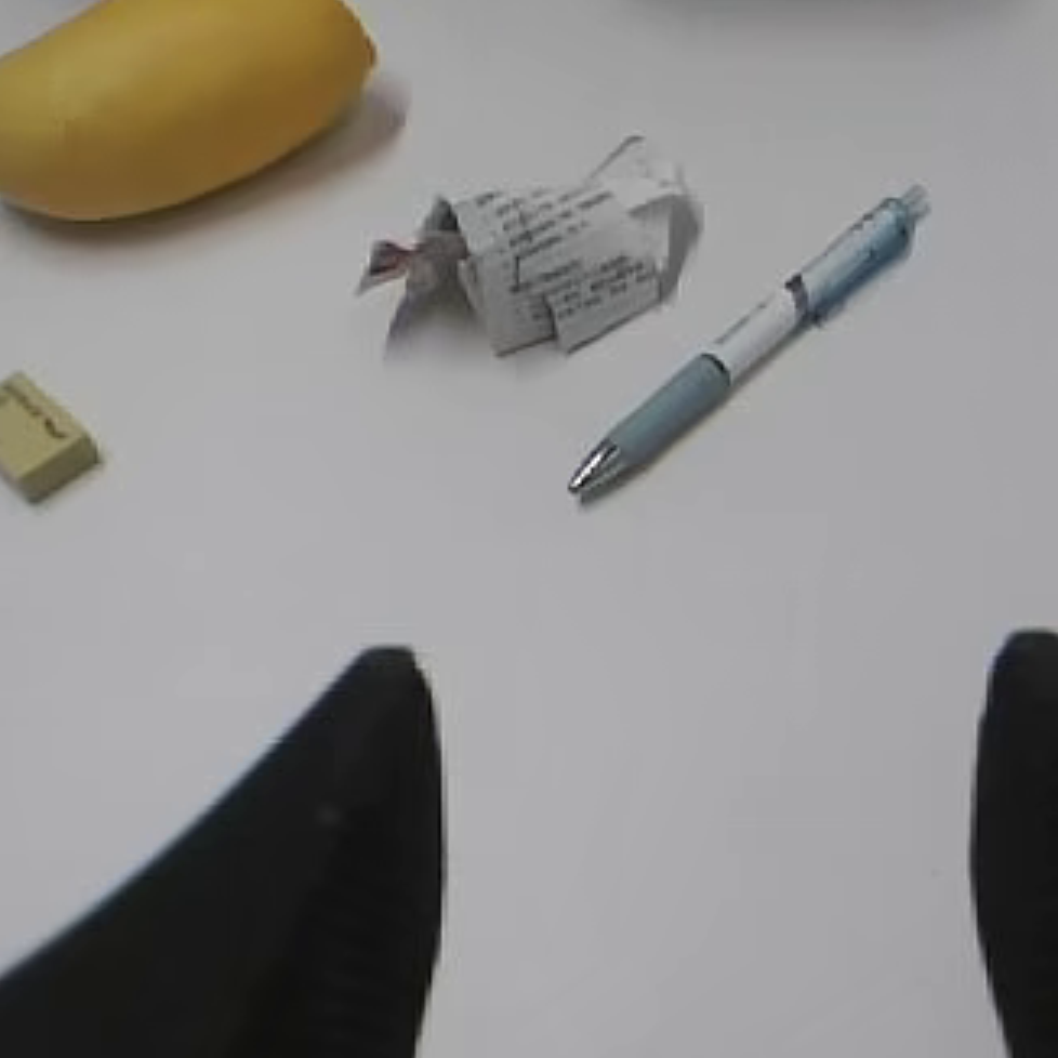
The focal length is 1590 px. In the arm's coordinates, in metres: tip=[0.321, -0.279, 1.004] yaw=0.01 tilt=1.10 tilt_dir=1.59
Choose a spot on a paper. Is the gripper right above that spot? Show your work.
Paper: pixel (550, 248)
Spot straight below the gripper: below the image
Gap right in the image ≈ -0.044 m
Gap up in the image ≈ 0.243 m
Image right, in the arm's axes = (cos(yaw), sin(yaw)) = (cos(0.01), sin(0.01)) = (1.000, 0.010)
Image up, in the arm's axes = (-sin(yaw), cos(yaw)) = (-0.010, 1.000)
Move = gap right · image right + gap up · image up = -0.044 · (1.000, 0.010) + 0.243 · (-0.010, 1.000) = (-0.046, 0.243) m
Goal = tip + move = (0.321, -0.279) + (-0.046, 0.243) = (0.275, -0.036) m
Length of the move = √((-0.046)² + 0.243²) = 0.247 m
Lined up (within 0.02 m)? 0.247 ≥ 0.02, so no
